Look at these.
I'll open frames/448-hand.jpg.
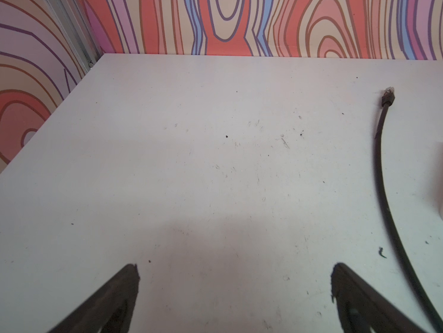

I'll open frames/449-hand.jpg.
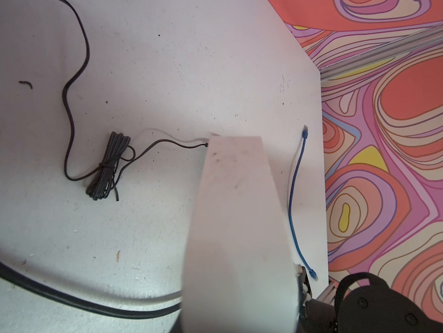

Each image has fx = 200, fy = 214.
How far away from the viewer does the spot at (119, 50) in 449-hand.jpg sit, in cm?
21.9

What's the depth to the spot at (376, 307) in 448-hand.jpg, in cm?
6.4

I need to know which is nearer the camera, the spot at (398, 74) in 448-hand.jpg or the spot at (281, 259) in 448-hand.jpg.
spot at (281, 259) in 448-hand.jpg

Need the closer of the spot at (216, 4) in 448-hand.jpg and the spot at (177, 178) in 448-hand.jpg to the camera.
spot at (177, 178) in 448-hand.jpg

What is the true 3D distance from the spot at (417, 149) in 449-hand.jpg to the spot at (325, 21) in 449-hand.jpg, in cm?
44.8

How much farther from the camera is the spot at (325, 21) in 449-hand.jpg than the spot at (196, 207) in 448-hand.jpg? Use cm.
36.5

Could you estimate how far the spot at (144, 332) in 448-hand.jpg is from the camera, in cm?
14.0

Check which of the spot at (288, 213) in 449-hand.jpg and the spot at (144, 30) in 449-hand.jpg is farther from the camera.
spot at (288, 213) in 449-hand.jpg

